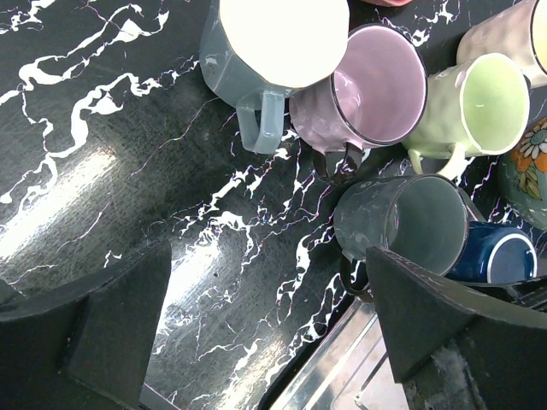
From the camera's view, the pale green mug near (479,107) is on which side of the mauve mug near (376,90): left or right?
right
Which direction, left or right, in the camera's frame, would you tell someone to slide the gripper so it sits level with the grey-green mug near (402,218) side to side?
right
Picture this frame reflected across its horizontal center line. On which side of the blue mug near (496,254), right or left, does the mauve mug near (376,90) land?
left
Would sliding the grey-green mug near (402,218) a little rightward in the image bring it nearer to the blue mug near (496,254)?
yes
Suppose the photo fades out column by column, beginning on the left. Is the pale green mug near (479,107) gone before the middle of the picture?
no
